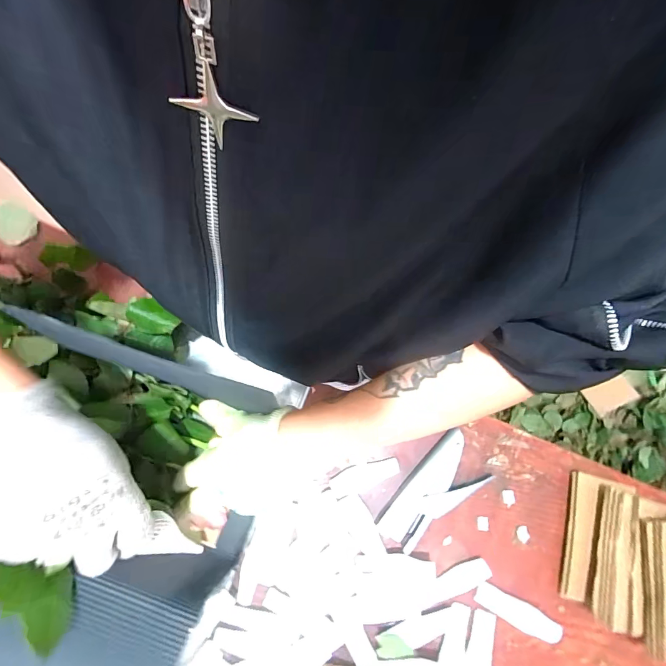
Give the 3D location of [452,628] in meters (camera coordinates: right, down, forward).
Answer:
(0.137, 0.340, 0.410)

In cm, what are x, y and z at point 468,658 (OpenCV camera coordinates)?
(15.3, 36.7, 40.2)

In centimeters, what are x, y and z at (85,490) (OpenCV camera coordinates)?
(-15.7, 10.0, 22.7)

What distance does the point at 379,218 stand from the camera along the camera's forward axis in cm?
16.0

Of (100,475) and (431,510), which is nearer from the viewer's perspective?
(100,475)

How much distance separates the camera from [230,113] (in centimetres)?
13.2

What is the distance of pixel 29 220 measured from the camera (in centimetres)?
54.1

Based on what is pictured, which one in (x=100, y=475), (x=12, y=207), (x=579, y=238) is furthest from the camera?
(x=12, y=207)

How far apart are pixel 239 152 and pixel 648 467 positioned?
0.987 m

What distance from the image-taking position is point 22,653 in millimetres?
278

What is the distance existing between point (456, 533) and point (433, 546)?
32 millimetres

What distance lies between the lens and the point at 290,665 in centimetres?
39.3

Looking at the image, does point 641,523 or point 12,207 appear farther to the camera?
point 12,207

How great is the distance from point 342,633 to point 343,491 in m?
0.149

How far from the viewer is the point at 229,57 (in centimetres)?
11.8

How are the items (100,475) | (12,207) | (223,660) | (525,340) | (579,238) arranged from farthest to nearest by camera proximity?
(12,207) > (223,660) > (100,475) > (525,340) > (579,238)

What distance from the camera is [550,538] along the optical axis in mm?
438

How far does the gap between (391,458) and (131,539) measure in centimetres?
29.9

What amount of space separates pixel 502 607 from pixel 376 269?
45.2cm

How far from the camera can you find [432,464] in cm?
44.3

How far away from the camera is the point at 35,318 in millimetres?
253

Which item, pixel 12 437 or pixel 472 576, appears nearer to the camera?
pixel 12 437

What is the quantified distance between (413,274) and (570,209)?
0.249 feet
